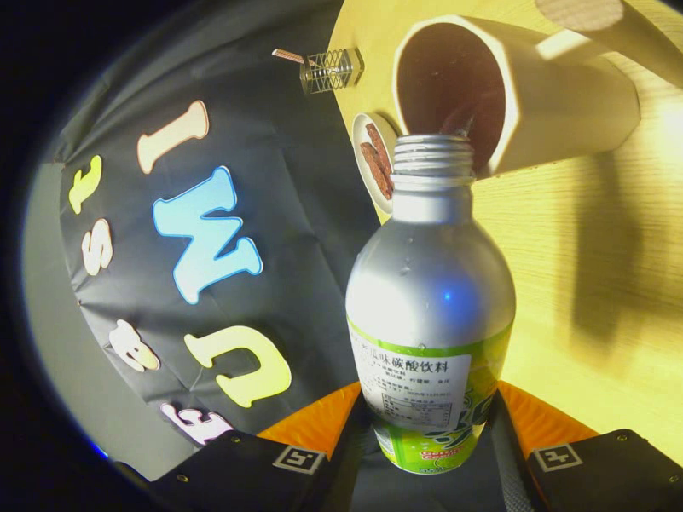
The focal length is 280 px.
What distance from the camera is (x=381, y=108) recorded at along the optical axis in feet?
1.368

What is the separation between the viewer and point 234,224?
736mm

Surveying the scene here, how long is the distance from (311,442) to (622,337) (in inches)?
9.69

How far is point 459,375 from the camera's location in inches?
2.98

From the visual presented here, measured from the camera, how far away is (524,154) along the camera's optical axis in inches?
3.35

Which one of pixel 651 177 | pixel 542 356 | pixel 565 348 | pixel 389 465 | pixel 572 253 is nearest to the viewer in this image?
pixel 651 177

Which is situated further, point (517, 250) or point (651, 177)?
point (517, 250)

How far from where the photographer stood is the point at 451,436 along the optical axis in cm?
9.0

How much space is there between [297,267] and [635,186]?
2.378 ft

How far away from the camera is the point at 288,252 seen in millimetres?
747

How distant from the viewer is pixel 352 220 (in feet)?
2.448

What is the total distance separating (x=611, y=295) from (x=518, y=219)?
0.122 metres

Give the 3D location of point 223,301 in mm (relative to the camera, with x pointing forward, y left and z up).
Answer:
(749, 348, -135)

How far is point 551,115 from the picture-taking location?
0.066m

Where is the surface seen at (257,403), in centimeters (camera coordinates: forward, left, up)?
(77.6, 32.2, -52.8)

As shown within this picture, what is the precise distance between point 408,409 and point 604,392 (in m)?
0.256

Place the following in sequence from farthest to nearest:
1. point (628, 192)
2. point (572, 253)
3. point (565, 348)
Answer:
point (565, 348)
point (572, 253)
point (628, 192)

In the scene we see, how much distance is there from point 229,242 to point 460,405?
0.756 m

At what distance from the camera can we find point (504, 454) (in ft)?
0.211

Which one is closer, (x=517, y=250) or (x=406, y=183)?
(x=406, y=183)

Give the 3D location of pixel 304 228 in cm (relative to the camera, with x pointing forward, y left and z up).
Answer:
(74.4, 10.1, 8.3)

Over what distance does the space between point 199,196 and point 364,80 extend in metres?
0.557

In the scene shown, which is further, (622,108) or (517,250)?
(517,250)
